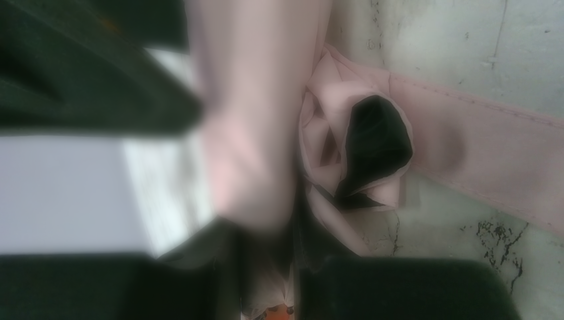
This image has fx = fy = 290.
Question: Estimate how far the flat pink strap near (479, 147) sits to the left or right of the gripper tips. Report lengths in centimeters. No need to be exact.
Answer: right by 7 cm

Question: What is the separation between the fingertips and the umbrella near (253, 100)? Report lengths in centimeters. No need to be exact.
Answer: ~7 cm

